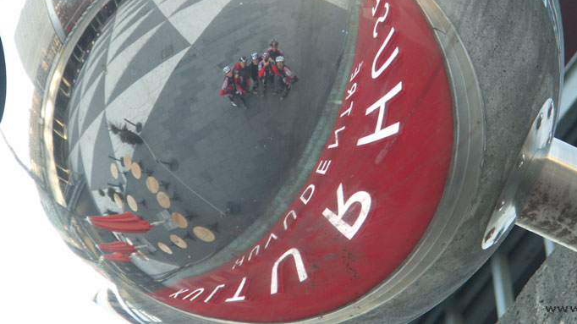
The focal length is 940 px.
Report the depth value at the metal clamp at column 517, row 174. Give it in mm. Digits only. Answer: 1088
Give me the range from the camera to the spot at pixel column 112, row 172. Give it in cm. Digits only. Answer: 103.2
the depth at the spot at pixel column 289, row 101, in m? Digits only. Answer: 1.012
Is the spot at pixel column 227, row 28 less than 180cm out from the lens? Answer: yes
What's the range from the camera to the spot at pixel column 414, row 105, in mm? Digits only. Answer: 998
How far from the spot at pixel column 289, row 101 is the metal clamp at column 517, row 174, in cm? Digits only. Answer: 28.3
